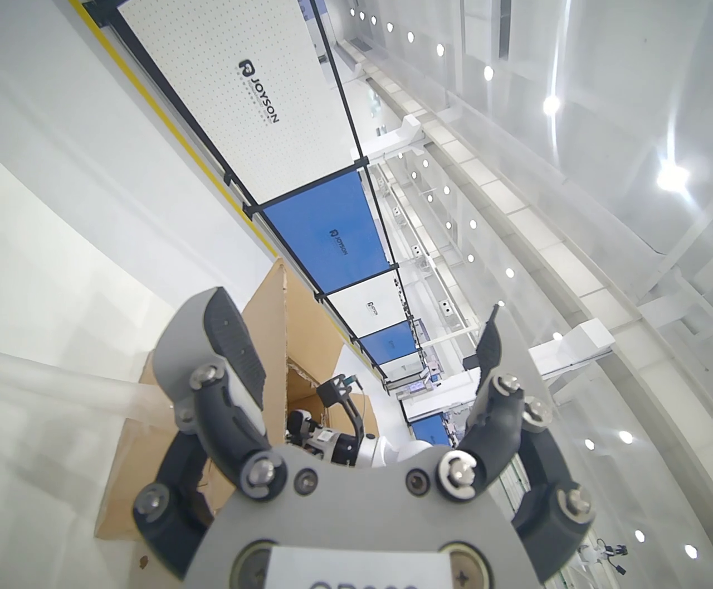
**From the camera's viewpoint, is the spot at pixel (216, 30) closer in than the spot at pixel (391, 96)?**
yes

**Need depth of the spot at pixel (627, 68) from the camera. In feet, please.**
11.5 feet

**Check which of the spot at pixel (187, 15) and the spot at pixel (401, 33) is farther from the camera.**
the spot at pixel (401, 33)

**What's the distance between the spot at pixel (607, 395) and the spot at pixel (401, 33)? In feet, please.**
37.6 feet

